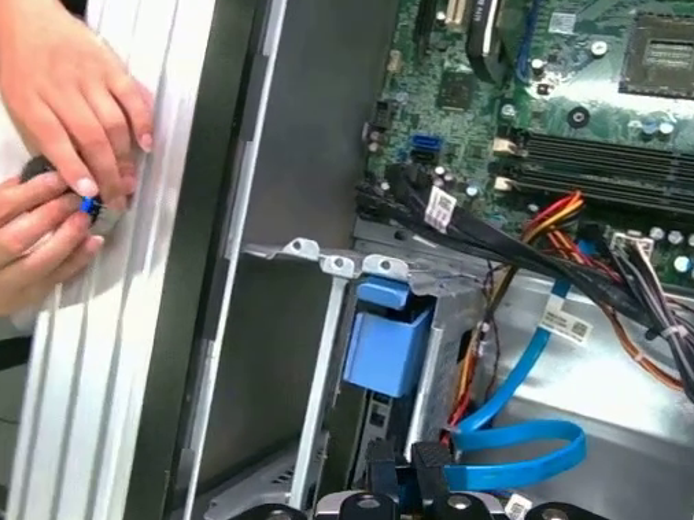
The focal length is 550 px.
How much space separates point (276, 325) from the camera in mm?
289

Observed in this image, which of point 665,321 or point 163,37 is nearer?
point 665,321

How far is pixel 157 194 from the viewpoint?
44.1 cm

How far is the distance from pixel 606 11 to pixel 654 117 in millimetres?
65

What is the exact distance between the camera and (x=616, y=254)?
0.25 m

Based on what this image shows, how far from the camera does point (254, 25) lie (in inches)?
7.86

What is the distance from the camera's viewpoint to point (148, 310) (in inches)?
17.45

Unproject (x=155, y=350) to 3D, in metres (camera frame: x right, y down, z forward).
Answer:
(-0.073, 0.035, 0.212)

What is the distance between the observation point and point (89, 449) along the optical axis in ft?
1.54

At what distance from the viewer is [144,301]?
445mm

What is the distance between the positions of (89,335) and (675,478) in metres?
0.44

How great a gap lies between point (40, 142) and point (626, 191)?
393 millimetres

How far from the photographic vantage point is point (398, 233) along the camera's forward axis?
346mm

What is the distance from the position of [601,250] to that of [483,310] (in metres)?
0.06

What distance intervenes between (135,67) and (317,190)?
0.843 ft

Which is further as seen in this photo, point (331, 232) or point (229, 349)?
point (331, 232)

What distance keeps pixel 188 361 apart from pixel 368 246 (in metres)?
0.17

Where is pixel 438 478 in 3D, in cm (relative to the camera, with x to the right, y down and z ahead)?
(2.3, 5.4, 13.5)

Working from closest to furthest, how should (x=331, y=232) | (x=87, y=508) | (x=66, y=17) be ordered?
(x=331, y=232), (x=66, y=17), (x=87, y=508)

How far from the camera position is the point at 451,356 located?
0.761ft

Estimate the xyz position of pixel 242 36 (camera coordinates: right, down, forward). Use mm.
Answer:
(-38, -81, 198)

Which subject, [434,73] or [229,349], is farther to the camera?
[434,73]

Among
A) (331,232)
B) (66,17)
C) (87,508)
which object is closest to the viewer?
(331,232)
